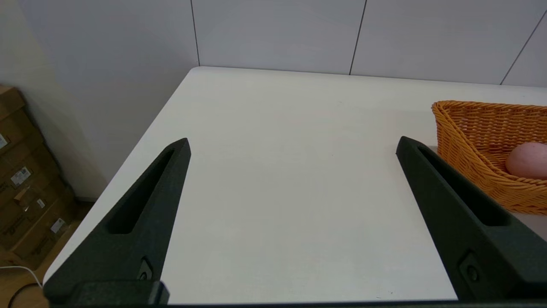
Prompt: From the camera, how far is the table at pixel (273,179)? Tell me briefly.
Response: Depth: 16.0in.

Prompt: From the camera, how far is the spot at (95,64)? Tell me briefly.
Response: Depth: 28.3in.

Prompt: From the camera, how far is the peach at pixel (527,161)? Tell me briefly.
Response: Depth: 15.8in.

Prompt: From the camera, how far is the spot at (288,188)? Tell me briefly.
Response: Depth: 15.7in.

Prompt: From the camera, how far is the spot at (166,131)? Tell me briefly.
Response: Depth: 18.8in.

